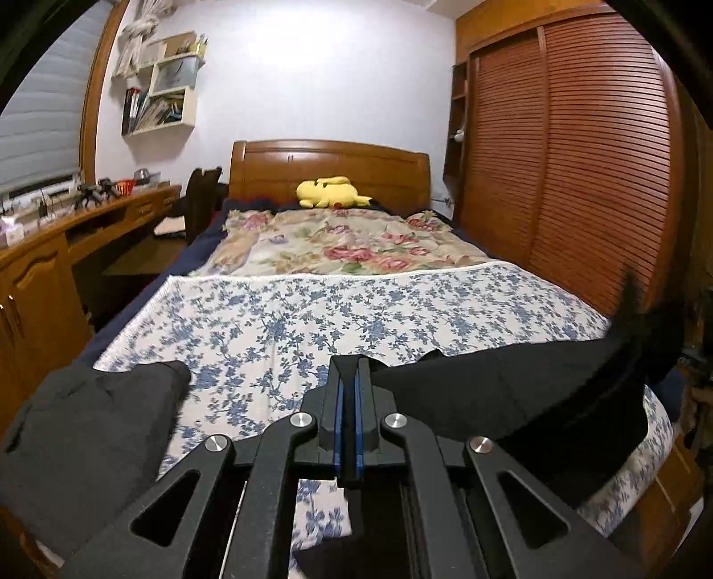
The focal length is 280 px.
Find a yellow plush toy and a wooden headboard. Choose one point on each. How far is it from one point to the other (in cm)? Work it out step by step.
Yellow plush toy: at (332, 192), depth: about 154.1 cm
Wooden headboard: at (329, 164), depth: about 162.3 cm
Gap in the image plane: about 23.7 cm
Depth gap = 162.3 - 154.1 = 8.2 cm
Total distance = sqrt(gap in the image plane^2 + depth gap^2) = sqrt(23.7^2 + 8.2^2) = 25.1 cm
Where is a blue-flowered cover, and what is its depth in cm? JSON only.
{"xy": [356, 311], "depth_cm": 63.3}
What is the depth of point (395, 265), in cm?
96.1
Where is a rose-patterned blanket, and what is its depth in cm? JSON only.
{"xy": [348, 245], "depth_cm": 112.0}
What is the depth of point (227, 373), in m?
0.41
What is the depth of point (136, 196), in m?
1.03
